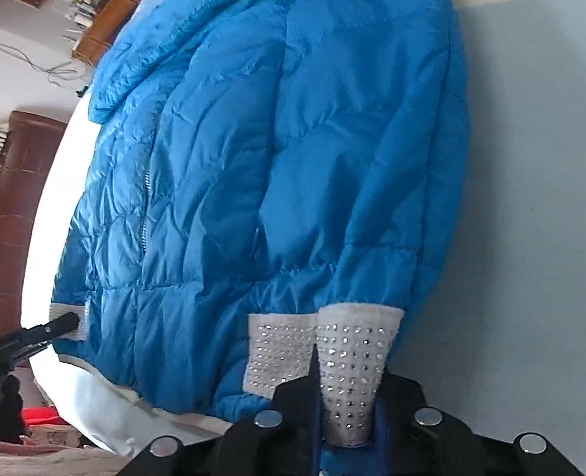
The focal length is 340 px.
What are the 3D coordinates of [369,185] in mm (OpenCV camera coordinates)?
(24, -17, 108)

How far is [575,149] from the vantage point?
3.95 inches

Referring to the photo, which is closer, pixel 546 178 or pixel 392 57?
pixel 546 178

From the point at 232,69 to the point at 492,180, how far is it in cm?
17.4

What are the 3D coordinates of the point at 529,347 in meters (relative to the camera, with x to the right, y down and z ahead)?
(0.085, 0.039, 0.098)

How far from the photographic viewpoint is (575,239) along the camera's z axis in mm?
96

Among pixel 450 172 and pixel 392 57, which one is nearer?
pixel 450 172

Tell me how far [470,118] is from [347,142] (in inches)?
2.23

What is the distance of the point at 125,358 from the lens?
0.699ft

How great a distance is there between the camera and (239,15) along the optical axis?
0.779 feet

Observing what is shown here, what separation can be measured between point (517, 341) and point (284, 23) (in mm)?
226

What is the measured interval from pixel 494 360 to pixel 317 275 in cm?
7.8

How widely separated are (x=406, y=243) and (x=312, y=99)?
0.097m

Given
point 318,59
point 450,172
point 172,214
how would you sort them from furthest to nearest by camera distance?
1. point 172,214
2. point 318,59
3. point 450,172

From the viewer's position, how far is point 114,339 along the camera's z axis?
22.7 centimetres

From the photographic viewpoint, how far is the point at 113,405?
0.276 metres

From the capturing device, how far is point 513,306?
10.6 cm

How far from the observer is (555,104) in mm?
108

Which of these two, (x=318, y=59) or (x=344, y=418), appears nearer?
(x=344, y=418)

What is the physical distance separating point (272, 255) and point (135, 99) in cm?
28.1

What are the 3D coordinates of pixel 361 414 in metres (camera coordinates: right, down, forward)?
(0.017, 0.048, 0.083)

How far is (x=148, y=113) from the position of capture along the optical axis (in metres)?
0.283

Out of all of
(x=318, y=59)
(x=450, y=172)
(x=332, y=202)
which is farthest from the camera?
(x=318, y=59)
